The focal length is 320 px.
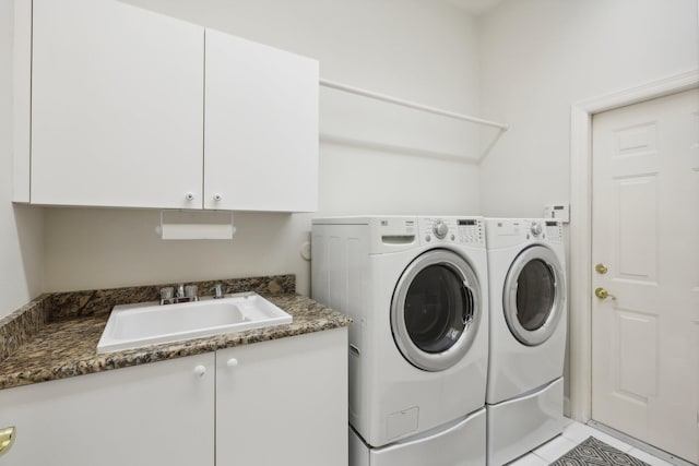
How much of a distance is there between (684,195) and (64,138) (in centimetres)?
290

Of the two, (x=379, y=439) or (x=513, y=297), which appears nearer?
(x=379, y=439)

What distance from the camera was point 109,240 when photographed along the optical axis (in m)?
1.52

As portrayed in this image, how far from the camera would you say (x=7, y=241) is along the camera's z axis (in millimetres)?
1040

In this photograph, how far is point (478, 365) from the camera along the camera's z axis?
1.60m

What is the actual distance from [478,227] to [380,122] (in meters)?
1.13

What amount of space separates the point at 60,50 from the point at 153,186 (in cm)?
53

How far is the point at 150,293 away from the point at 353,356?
1047mm

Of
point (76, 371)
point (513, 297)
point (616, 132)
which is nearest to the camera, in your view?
point (76, 371)

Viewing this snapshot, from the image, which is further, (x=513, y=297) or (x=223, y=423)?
(x=513, y=297)

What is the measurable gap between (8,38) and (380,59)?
6.39 ft

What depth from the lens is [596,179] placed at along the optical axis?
6.82ft

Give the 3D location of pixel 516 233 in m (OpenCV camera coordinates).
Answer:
(0.90, 0.00, 1.73)

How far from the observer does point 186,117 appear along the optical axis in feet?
4.24

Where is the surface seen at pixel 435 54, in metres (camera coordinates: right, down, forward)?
(0.69, -1.45, 2.58)

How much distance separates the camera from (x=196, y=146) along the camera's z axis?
1.31m

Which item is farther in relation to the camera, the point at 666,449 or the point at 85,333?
the point at 666,449

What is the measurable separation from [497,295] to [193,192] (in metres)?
1.53

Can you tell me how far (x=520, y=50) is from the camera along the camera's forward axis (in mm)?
2488

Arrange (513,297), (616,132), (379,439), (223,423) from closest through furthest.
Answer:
1. (223,423)
2. (379,439)
3. (513,297)
4. (616,132)

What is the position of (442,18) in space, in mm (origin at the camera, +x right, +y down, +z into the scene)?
(766, -1765, 2615)

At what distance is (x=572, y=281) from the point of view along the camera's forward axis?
212 cm

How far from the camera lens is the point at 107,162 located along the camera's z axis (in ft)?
3.85
